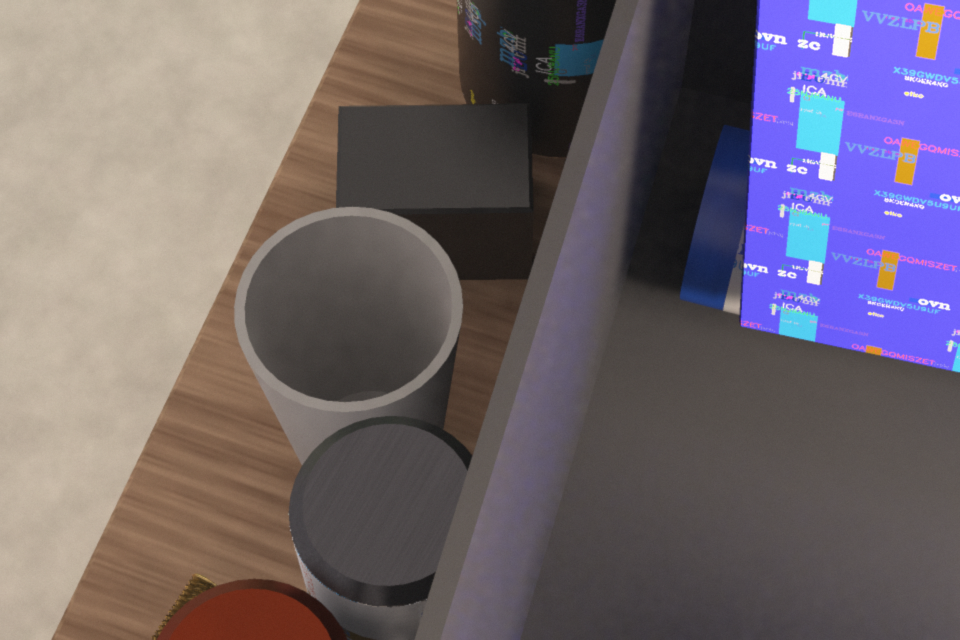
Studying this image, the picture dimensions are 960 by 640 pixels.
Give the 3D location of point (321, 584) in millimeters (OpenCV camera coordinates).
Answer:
(-41, 69, 509)

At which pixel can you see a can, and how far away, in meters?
(376, 521), 0.510 meters

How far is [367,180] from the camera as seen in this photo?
0.650m

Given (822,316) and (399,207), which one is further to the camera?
(399,207)

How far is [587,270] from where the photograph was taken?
20.81 inches

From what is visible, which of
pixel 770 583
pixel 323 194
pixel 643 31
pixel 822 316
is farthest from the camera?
pixel 323 194

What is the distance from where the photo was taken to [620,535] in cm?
64.6

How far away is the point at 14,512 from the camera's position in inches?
59.12

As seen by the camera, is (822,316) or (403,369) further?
(403,369)

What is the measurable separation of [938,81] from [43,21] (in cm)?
132.7

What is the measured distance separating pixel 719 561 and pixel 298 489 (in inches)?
7.13

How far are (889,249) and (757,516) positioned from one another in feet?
0.435

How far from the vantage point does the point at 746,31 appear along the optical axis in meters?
0.680

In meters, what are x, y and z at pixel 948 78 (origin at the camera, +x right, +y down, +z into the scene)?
(0.114, -0.059, 0.480)

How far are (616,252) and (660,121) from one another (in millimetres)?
66

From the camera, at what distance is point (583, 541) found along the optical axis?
0.645 meters

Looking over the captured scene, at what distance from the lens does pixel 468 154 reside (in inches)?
25.76

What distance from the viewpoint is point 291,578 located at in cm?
64.4
